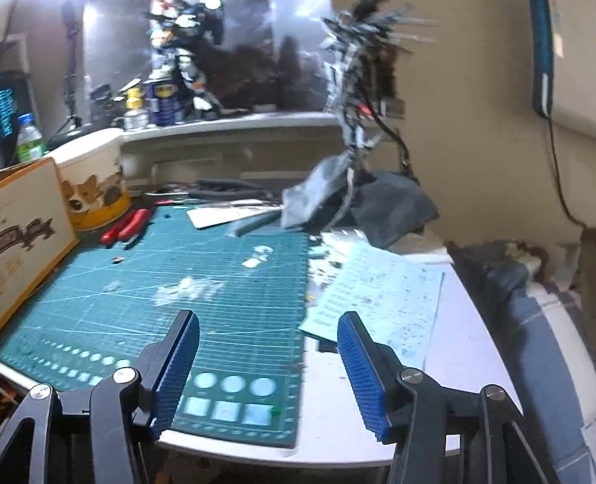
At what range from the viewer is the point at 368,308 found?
0.906 ft

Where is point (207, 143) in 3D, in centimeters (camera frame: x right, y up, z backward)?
(-18.4, 20.3, -57.4)

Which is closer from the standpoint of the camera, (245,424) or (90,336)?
(245,424)

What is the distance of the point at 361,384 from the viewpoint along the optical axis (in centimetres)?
8.4

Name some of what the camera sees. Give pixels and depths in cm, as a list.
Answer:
- white desk [464,356]: 21.7 cm
- round cream tin [94,186]: 39.9 cm
- pale scraps [191,291]: 30.0 cm
- nippers [128,226]: 38.9 cm
- pale blue printed decal sheet [381,313]: 27.0 cm

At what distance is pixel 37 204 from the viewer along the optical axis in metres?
0.293

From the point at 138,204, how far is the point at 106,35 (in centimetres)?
40.5

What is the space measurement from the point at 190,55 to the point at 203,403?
1.773 ft

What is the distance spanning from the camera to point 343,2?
41.4cm

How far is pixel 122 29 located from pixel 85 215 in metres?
0.433

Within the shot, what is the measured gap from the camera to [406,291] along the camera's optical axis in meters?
0.297

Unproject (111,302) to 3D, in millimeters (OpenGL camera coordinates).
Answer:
(-200, -67, -276)

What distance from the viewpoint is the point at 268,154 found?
582 millimetres

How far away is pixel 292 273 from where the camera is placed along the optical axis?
32.9cm

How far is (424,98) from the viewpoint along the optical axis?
22.14 inches

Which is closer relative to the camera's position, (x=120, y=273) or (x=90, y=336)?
(x=90, y=336)

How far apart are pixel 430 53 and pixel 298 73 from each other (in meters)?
0.299

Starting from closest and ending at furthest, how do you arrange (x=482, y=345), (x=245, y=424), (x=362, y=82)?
1. (x=245, y=424)
2. (x=482, y=345)
3. (x=362, y=82)
